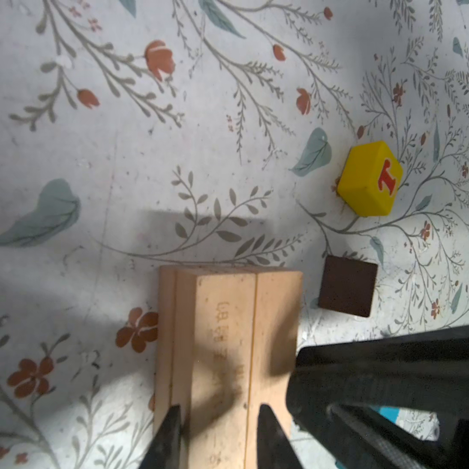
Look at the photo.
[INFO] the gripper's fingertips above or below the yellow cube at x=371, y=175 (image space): Below.
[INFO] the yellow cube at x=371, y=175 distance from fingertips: 137mm.
